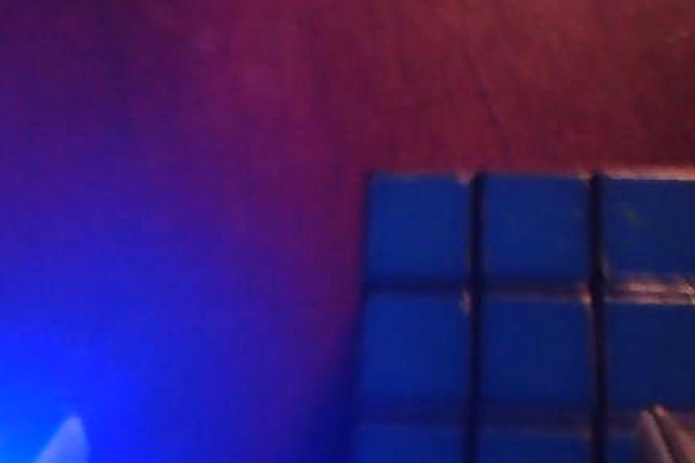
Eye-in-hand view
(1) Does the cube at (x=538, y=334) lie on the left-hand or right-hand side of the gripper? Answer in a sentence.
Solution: Relative to the end effector, the cube at (x=538, y=334) falls on the right.
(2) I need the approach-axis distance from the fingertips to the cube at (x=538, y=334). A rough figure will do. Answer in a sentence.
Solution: Only counting the approach direction, the cube at (x=538, y=334) is forward of the fingertip plane by 0.02 m.
